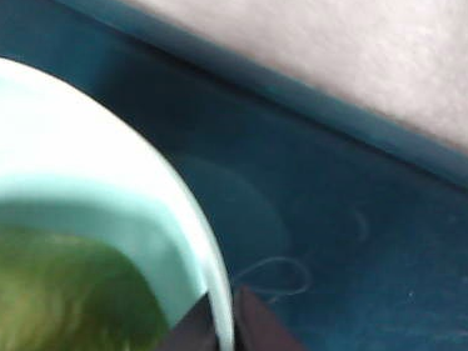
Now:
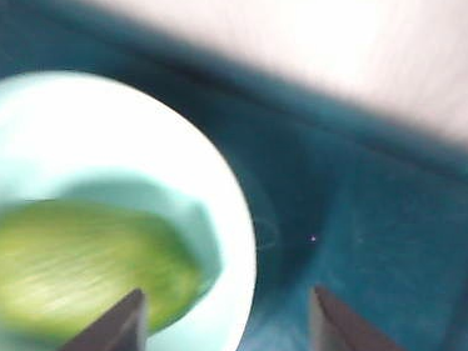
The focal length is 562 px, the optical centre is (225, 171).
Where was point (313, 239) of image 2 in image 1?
[352, 287]
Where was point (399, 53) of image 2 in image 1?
out of view
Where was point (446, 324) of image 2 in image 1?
out of view
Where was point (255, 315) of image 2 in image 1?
out of view
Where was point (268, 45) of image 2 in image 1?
[309, 48]
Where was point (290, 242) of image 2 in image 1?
[323, 290]
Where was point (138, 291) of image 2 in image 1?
on the gripper
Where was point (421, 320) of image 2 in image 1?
out of view
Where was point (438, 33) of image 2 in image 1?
out of view
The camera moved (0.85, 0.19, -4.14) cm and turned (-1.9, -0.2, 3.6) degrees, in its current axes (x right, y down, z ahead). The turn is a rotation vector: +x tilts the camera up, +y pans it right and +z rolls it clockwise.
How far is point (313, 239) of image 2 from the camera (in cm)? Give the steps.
In image 1: (352, 287)
Lens distortion: small
With the camera's turn undone = (352, 287) rotated by (1.9, 0.2, -3.6) degrees = (360, 260)
Shift in x = 360 − 313 = 47 px
Pixels from centre = 360 − 225 = 135 px
Depth = (focal length × move right − pixels from centre × move ahead) ÷ shift = (562 × 0.85 − 135 × (-4.14)) ÷ 47 = (477.7 − (-558.9)) ÷ 47 = 1036.6 ÷ 47 = 22.1 cm
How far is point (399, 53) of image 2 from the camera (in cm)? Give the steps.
In image 1: out of view, so can't triangulate
Depth by eye ≈ 22.6 cm
